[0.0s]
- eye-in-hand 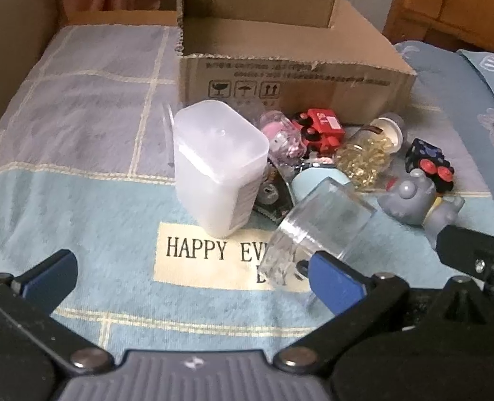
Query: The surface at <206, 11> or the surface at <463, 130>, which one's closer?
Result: the surface at <206, 11>
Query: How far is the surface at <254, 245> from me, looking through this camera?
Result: 27.0 centimetres
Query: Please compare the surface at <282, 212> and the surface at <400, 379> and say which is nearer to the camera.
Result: the surface at <400, 379>
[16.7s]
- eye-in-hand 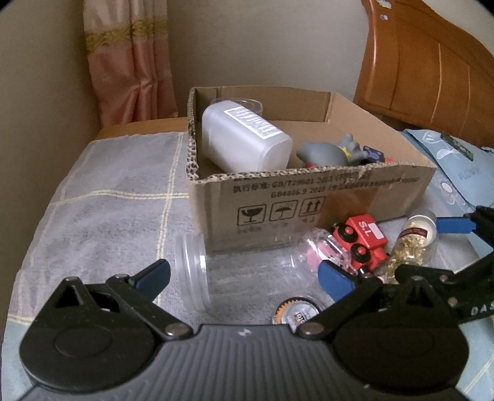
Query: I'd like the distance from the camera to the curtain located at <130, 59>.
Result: 44.0 centimetres
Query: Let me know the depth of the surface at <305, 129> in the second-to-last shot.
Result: 32.2 centimetres
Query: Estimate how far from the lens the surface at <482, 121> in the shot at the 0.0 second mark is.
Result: 65.2 centimetres
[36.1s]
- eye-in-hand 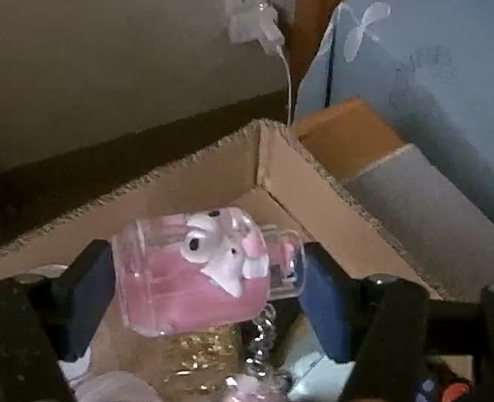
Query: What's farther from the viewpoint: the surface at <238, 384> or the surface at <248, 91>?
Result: the surface at <248, 91>
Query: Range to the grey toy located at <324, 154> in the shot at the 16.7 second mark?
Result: 20.9 centimetres
